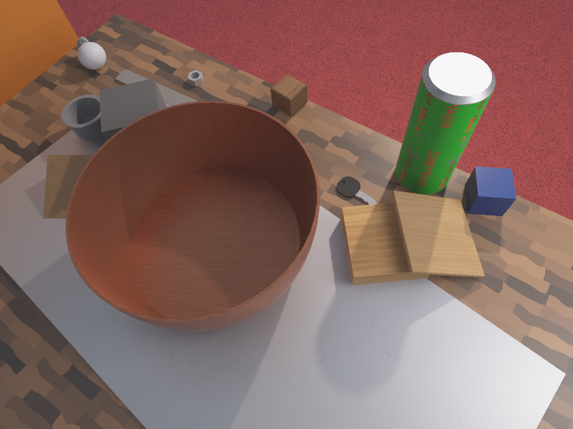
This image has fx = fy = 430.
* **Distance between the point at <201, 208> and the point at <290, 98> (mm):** 151 millimetres
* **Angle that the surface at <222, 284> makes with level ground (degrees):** 0 deg
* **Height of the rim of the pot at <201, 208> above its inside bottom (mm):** 83 millimetres
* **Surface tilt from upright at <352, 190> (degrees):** 89 deg
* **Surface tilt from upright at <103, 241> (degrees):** 13 deg
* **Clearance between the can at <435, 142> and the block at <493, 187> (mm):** 16 millimetres
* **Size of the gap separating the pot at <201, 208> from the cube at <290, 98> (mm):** 78 millimetres
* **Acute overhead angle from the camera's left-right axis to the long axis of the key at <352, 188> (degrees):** 42 deg
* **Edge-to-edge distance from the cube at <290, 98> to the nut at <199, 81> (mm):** 94 millimetres
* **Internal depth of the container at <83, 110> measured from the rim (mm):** 24 millimetres
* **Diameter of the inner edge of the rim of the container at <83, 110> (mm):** 38 millimetres
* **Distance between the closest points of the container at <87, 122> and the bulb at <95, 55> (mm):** 66 millimetres
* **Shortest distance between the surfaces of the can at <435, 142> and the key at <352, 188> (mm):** 31 millimetres
